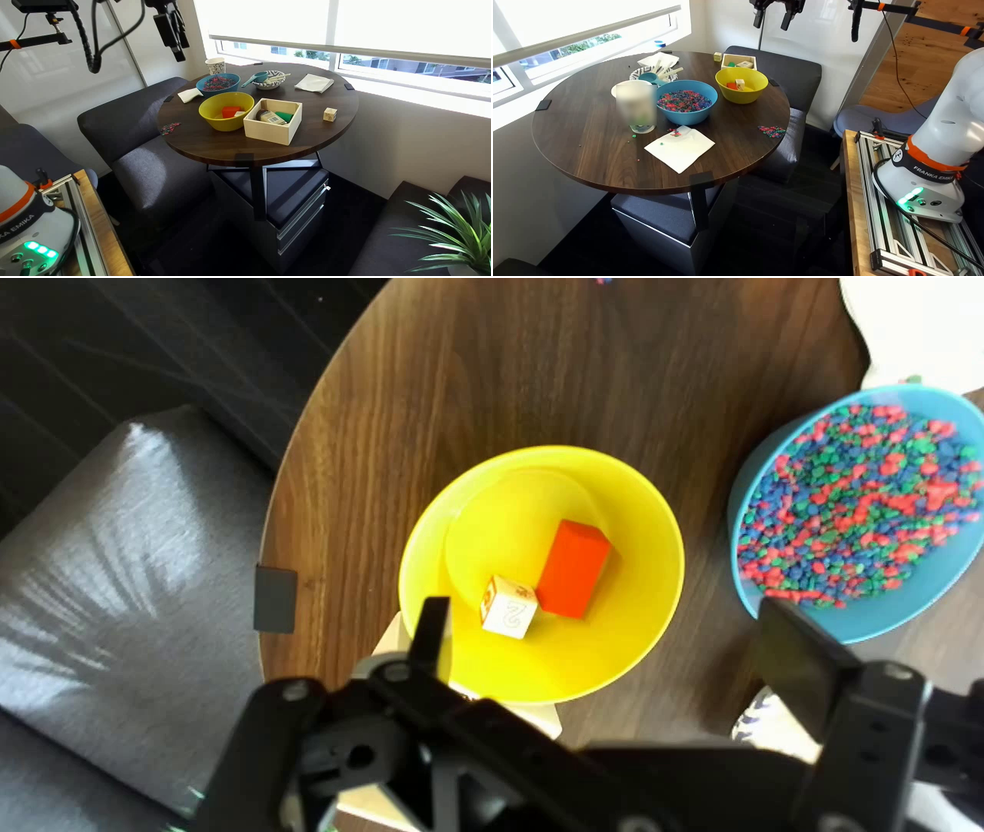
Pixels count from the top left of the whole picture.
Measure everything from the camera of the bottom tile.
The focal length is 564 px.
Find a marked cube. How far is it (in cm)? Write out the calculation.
Pixel: (510, 608)
Opposite edges: (499, 634), (518, 584)
Size in pixels = √((518 − 499)² + (634 − 584)²) = 53 px
Physical size ≈ 3.7 cm
Distance = focal length × physical size / size in pixels = 564 × 3.7 / 53 = 39.4 cm
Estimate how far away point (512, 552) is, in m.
0.402
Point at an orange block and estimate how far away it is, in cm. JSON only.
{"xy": [572, 570], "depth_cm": 37.8}
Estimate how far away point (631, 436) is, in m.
0.383
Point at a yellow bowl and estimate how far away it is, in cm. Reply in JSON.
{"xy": [515, 517], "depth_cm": 39.1}
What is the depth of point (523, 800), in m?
0.077
